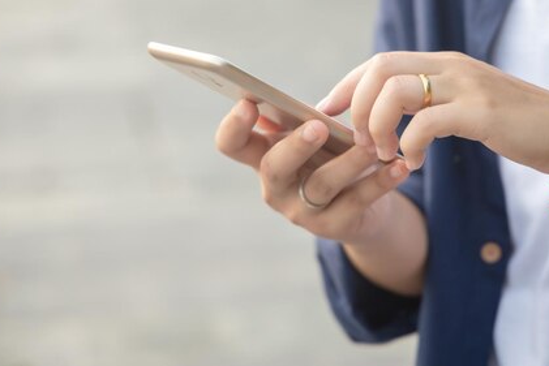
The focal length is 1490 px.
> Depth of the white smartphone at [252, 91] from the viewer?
approximately 0.743m
